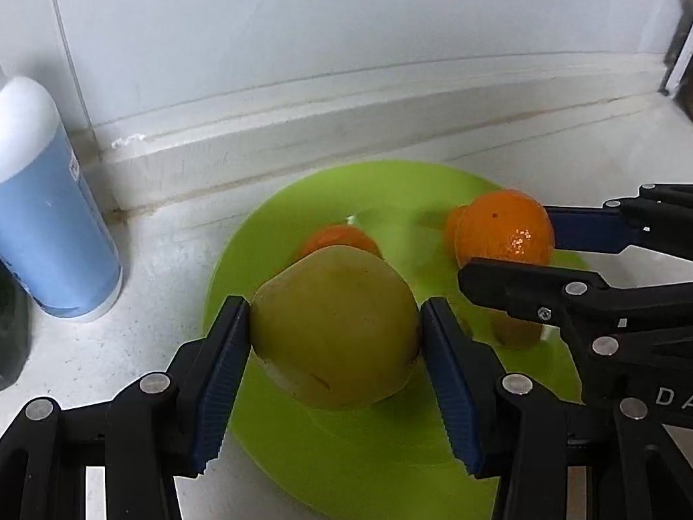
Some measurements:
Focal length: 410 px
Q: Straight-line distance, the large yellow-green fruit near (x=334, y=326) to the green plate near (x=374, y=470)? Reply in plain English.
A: A string stretched from the large yellow-green fruit to the green plate would measure 3.9 inches.
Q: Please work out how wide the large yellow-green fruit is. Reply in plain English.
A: The span of the large yellow-green fruit from edge to edge is 1.8 inches.
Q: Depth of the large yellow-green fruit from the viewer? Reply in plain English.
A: The large yellow-green fruit appears at a camera distance of 3.8 inches.
